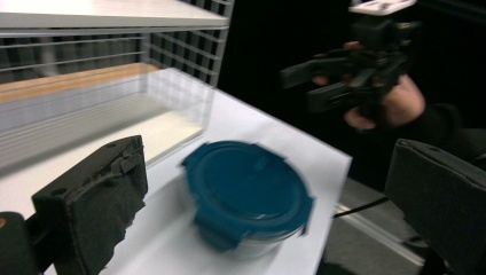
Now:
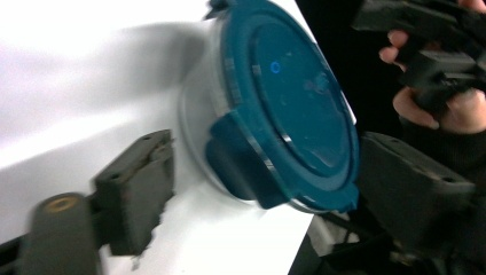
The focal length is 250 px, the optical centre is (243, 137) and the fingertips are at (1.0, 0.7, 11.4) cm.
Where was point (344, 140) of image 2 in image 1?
[290, 189]
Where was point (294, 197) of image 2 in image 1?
[246, 238]
